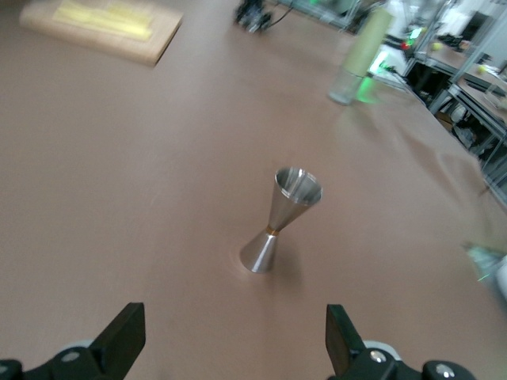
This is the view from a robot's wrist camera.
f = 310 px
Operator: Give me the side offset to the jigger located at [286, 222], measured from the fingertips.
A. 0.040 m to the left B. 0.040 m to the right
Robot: B
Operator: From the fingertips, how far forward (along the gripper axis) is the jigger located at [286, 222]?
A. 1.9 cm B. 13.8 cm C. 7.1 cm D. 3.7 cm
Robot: B
